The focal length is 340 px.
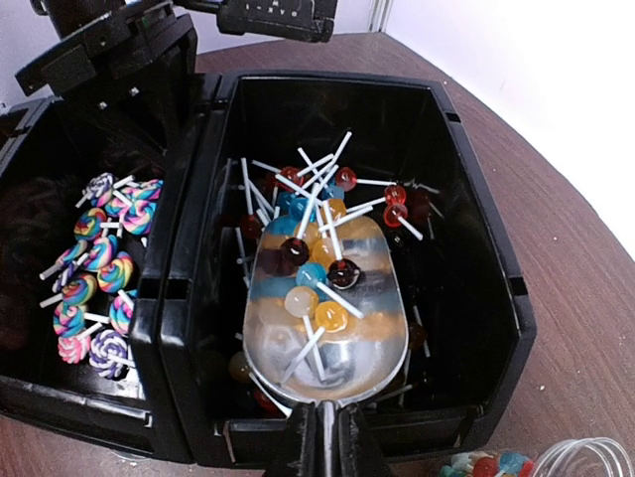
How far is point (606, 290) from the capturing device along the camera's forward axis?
0.289m

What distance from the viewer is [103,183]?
0.620 ft

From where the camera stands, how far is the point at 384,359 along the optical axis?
0.109 metres

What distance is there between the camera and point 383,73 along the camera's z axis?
0.468m

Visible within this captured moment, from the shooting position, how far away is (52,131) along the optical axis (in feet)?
0.502

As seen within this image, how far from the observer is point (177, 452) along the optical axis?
0.328ft

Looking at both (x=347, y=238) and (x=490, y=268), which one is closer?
(x=490, y=268)

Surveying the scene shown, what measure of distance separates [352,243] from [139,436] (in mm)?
122

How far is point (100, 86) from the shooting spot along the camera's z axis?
126 millimetres

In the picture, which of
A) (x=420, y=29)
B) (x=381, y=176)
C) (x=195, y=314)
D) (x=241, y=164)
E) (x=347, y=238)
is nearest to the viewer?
(x=195, y=314)

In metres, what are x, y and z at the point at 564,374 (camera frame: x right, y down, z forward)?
(0.214, 0.122, 0.228)

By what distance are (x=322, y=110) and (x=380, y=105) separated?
1.30 inches

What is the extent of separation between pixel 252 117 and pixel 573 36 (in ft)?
1.497

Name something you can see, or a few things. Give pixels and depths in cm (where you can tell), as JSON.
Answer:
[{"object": "black bin", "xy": [476, 299], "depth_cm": 12.2}, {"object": "clear scoop", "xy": [357, 371]}]

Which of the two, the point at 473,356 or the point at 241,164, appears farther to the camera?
the point at 241,164

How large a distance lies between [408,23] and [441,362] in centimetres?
64.7

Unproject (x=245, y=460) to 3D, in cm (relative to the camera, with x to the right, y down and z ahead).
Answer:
(-2.9, 8.3, 10.4)

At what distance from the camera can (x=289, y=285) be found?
0.132 meters
